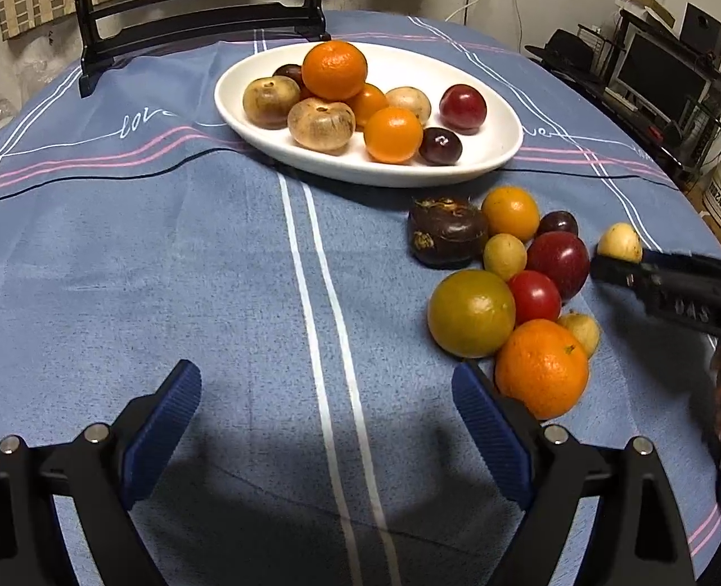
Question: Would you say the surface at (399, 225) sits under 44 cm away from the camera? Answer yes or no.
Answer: yes

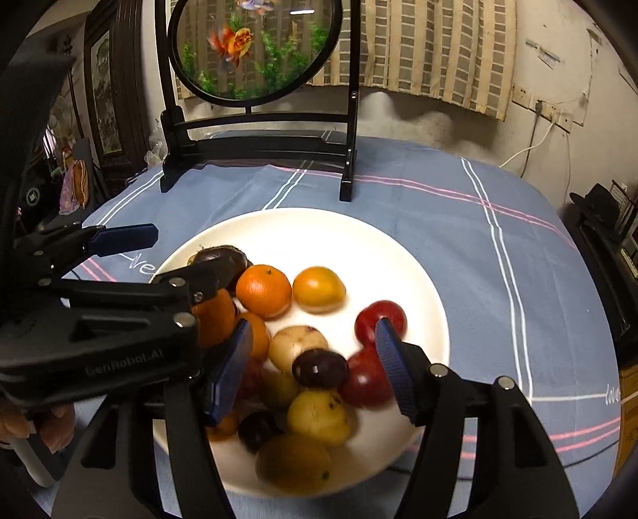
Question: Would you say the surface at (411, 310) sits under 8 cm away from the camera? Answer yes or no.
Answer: no

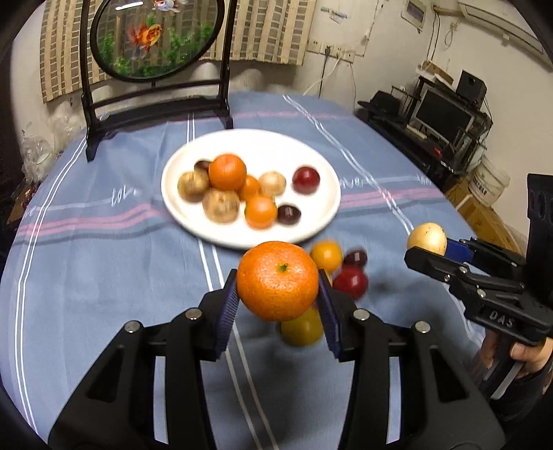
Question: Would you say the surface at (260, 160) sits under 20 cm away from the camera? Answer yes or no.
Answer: no

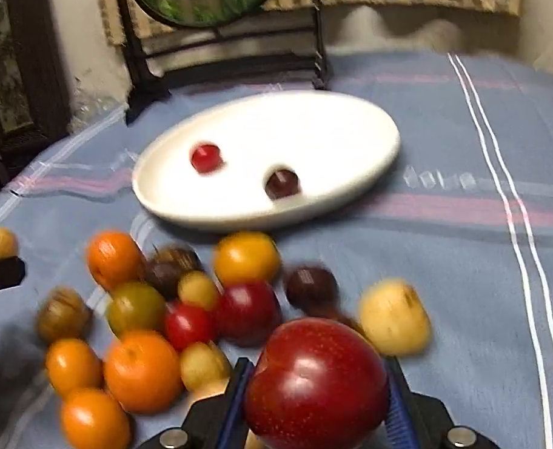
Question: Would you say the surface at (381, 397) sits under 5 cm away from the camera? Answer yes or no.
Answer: no

